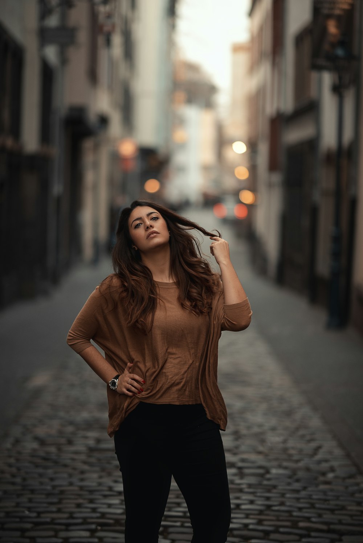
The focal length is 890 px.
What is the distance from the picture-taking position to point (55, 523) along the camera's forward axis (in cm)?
514

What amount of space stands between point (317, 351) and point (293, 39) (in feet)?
42.3

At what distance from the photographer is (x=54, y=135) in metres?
21.5

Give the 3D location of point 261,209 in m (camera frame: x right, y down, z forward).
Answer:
(2.95, -2.29, 32.91)

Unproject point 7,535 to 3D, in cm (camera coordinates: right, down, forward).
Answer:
(-97, 146, 495)

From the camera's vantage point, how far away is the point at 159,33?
161 feet

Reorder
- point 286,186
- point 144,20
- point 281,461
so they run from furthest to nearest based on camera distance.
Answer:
point 144,20 → point 286,186 → point 281,461

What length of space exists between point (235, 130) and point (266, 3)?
154 feet

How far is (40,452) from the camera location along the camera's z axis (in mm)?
6719

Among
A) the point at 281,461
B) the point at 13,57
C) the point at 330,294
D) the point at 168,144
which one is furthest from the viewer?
the point at 168,144

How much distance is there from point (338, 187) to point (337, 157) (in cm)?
50

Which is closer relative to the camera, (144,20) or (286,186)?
(286,186)

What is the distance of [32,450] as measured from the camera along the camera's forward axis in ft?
22.3

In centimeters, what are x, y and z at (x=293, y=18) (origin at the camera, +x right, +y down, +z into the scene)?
(287, -648, 2281)

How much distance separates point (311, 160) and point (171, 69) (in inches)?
1910

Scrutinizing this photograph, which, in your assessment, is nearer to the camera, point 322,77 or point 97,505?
point 97,505

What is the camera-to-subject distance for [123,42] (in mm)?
37938

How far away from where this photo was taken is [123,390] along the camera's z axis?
11.6ft

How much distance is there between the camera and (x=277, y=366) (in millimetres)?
10922

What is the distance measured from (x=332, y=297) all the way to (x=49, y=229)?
28.8 ft

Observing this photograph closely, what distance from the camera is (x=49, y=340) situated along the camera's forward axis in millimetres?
12758

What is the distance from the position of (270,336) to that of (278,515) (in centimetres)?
842
